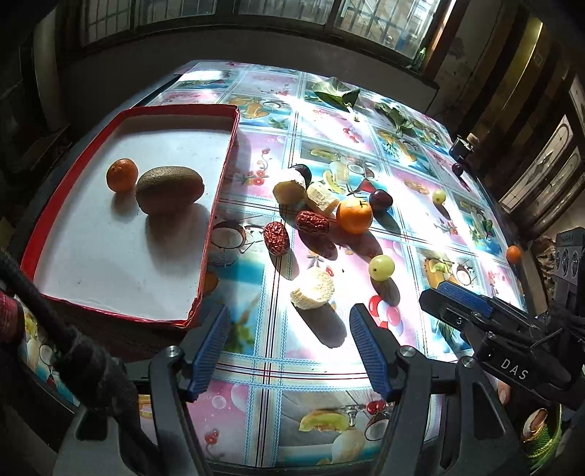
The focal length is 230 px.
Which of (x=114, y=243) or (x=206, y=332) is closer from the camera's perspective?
(x=206, y=332)

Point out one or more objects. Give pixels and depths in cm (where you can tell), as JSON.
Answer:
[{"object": "sunlit fruit-print tablecloth", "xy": [420, 226], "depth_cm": 25.3}, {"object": "red tray", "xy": [211, 204]}, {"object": "kiwi", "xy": [169, 190], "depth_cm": 15.7}]

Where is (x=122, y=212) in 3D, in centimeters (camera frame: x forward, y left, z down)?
(17.5, 16.4, -3.5)

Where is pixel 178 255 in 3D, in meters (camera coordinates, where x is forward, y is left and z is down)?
(0.167, 0.090, 0.006)

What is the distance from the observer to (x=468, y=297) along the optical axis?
13.9 centimetres

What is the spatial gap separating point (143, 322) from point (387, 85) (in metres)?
1.52

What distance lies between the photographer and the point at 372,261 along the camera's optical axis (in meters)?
0.19

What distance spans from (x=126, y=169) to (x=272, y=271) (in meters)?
0.18

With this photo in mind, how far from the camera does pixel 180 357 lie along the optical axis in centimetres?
6.8

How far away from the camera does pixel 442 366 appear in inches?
2.43

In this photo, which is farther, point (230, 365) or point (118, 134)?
point (118, 134)

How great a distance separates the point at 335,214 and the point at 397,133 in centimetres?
32.9

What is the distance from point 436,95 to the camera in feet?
3.17

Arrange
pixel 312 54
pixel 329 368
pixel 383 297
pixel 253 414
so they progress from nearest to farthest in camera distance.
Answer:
1. pixel 253 414
2. pixel 329 368
3. pixel 383 297
4. pixel 312 54

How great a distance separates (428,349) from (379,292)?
77 millimetres

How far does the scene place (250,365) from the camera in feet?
0.45

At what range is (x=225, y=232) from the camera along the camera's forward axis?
0.19m

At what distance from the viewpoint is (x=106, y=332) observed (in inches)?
4.72
